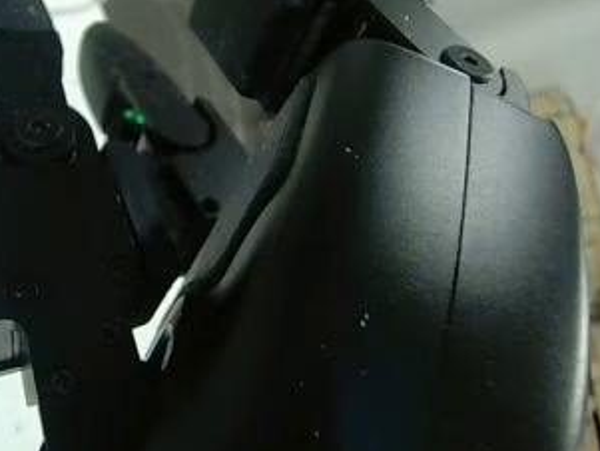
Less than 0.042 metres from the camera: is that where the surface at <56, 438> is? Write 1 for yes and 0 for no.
0
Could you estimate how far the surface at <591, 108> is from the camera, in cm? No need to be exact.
Around 315 centimetres.
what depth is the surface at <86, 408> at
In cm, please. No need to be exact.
Around 7 centimetres.
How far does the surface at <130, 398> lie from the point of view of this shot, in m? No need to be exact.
Around 0.07 metres.
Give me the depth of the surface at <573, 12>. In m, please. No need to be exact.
Around 3.16 metres.
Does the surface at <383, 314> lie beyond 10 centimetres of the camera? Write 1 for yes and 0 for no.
0
